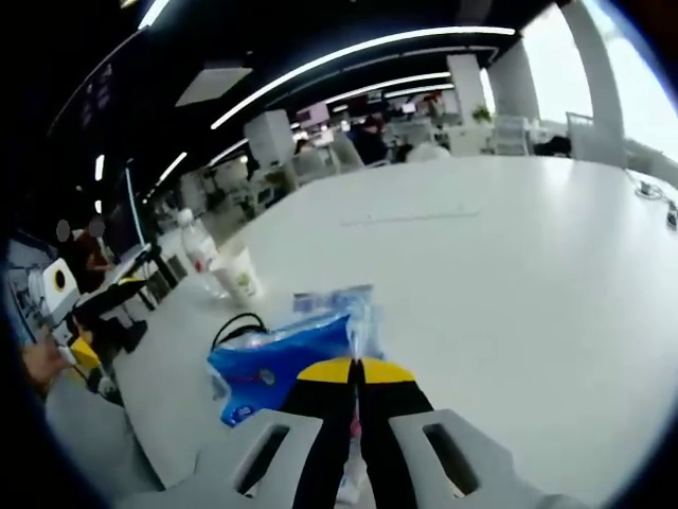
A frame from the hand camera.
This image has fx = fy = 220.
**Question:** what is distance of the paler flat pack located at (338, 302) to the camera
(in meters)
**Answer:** About 0.24 metres.

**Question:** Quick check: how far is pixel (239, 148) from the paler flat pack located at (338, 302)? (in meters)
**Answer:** About 6.33 metres.

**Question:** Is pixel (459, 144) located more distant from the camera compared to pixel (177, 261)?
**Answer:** Yep.

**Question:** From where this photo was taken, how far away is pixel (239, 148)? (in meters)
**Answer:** About 4.97 metres.

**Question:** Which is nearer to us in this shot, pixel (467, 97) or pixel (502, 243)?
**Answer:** Pixel (502, 243).

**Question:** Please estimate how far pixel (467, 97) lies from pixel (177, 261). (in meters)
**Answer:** About 6.03 metres.

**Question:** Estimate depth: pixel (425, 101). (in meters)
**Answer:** About 4.30 metres.

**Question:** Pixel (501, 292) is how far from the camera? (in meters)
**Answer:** About 0.21 metres.

